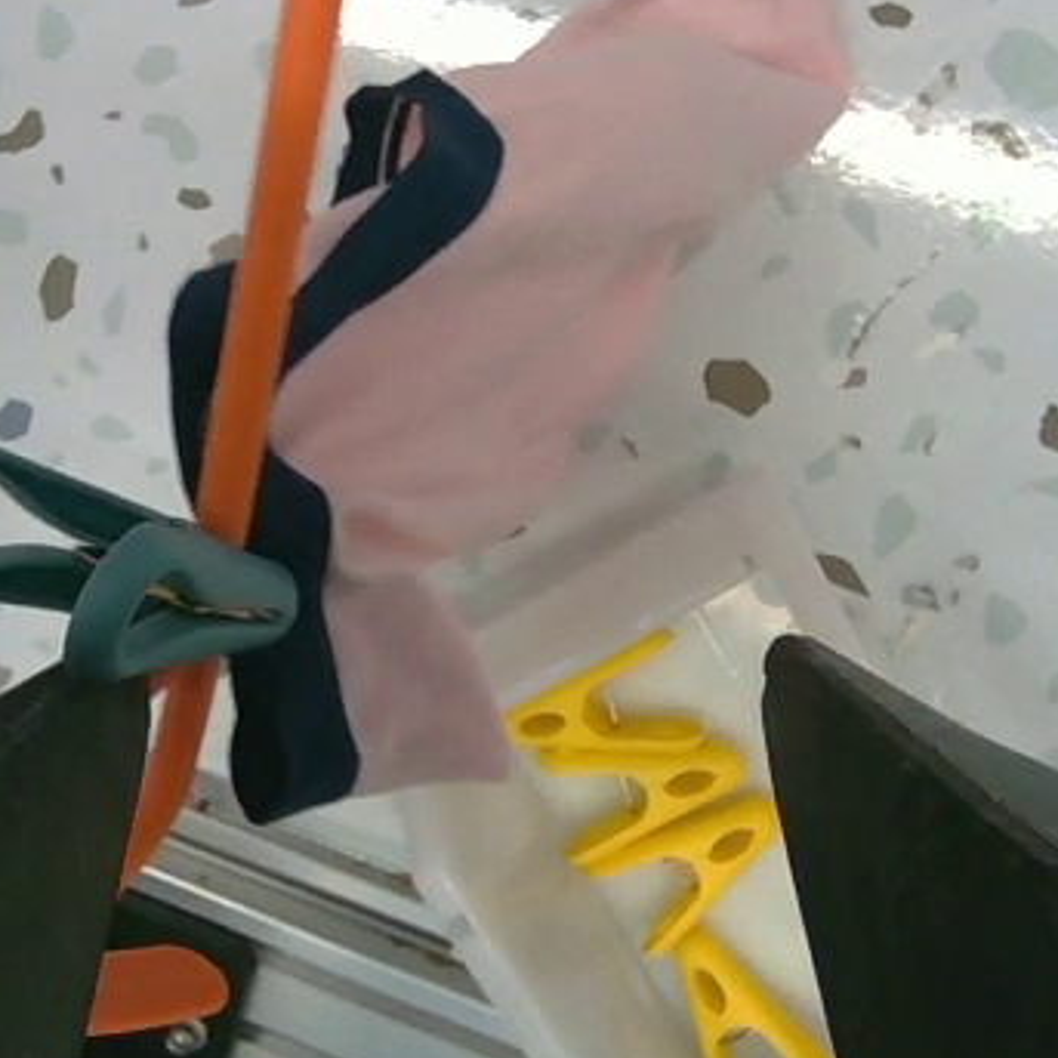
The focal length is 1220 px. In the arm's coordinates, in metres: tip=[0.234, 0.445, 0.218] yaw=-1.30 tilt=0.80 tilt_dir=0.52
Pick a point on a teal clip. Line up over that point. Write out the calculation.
Teal clip: pixel (155, 596)
Where the gripper would land: (641, 511)
Offset right in the image ≈ -0.030 m
Offset up in the image ≈ 0.010 m, ignoring height (the point only appears below the landing spot because of the viewpoint)
Image right, in the arm's axes = (cos(yaw), sin(yaw)) = (cos(-1.30), sin(-1.30)) = (0.267, -0.964)
Image up, in the arm's axes = (-sin(yaw), cos(yaw)) = (0.964, 0.267)
Move = offset right × image right + offset up × image up = -0.030 × (0.267, -0.964) + 0.010 × (0.964, 0.267) = (0.002, 0.032) m
New position = tip + move = (0.234, 0.445) + (0.002, 0.032) = (0.236, 0.477) m
Length of the move = √(0.002² + 0.032²) = 0.032 m
Lined up already (within 0.02 m)? 0.032 ≥ 0.02, so no
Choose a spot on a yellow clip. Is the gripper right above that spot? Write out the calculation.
Yellow clip: pixel (726, 997)
Where the gripper would land: (641, 511)
Offset right in the image ≈ 0.028 m
Offset up in the image ≈ -0.144 m
Image right, in the arm's axes = (cos(yaw), sin(yaw)) = (cos(-1.30), sin(-1.30)) = (0.267, -0.964)
Image up, in the arm's axes = (-sin(yaw), cos(yaw)) = (0.964, 0.267)
Move = offset right × image right + offset up × image up = 0.028 × (0.267, -0.964) + (-0.144) × (0.964, 0.267) = (-0.131, -0.065) m
New position = tip + move = (0.234, 0.445) + (-0.131, -0.065) = (0.103, 0.380) m
Length of the move = √((-0.131)² + (-0.065)²) = 0.146 m
Lined up (within 0.02 m)? 0.146 ≥ 0.02, so no
